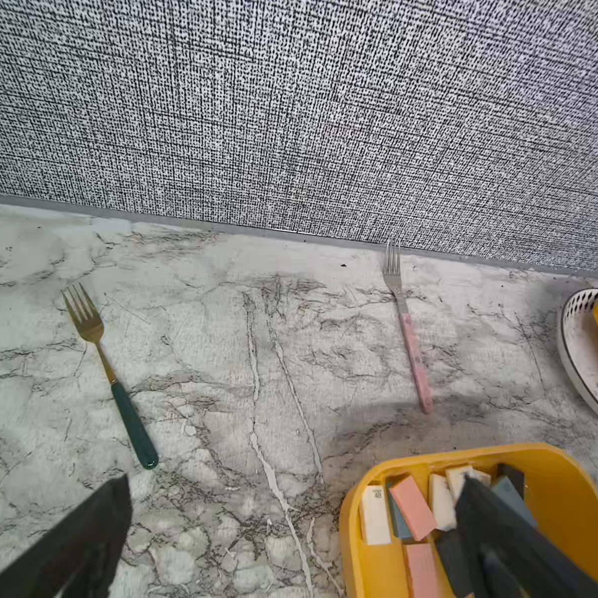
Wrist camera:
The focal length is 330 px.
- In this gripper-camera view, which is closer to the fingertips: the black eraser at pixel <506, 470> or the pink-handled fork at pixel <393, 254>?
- the black eraser
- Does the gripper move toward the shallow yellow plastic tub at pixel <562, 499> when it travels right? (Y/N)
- Y
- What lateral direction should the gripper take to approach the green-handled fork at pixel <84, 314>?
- left
